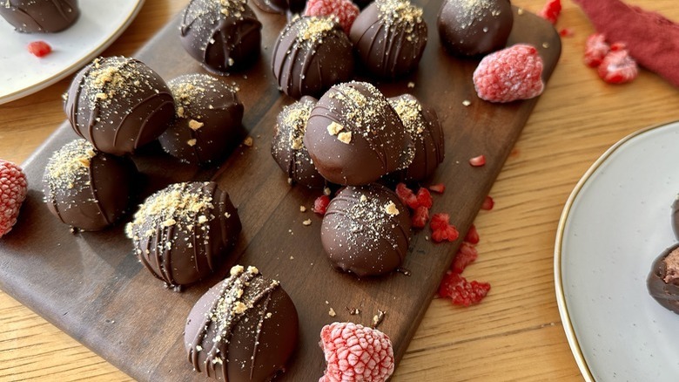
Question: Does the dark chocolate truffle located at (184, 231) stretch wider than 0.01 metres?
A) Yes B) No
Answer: A

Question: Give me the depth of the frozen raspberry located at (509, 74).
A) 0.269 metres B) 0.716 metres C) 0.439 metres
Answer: A

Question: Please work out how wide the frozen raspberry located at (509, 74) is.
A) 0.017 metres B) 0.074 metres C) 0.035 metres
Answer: A

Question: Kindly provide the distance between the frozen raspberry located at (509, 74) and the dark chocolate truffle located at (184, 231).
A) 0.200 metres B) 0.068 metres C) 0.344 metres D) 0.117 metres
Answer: D

